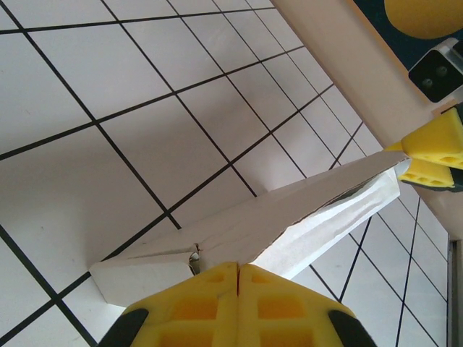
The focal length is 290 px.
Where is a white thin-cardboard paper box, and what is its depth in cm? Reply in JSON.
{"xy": [277, 231], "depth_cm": 12.0}
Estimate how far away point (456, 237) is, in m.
0.625
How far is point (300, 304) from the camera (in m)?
0.067
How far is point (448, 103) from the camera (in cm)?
54.0
